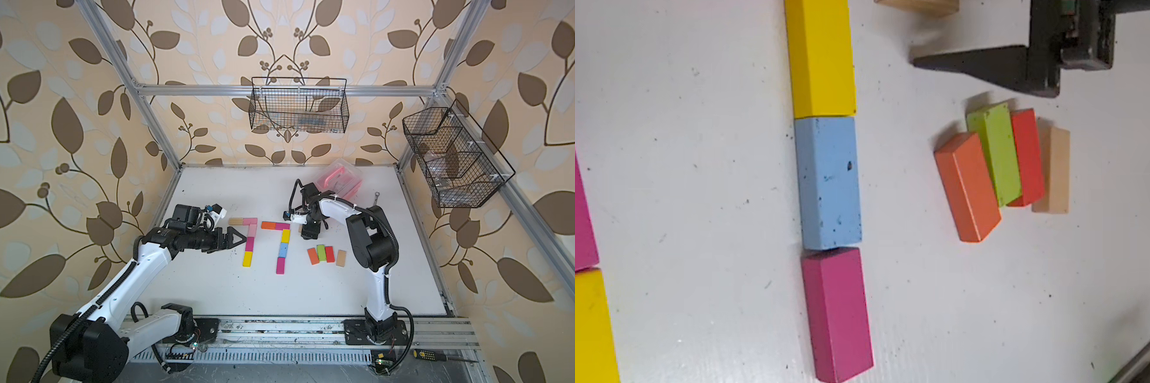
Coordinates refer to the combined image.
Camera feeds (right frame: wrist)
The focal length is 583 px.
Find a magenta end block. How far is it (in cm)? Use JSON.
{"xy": [839, 315], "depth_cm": 28.9}
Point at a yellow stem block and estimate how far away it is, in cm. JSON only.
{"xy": [820, 49], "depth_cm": 27.9}
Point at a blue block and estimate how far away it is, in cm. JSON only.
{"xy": [828, 182], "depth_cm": 28.3}
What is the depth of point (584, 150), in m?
0.221
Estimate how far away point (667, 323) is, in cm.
24.3
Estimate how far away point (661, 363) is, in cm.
24.2
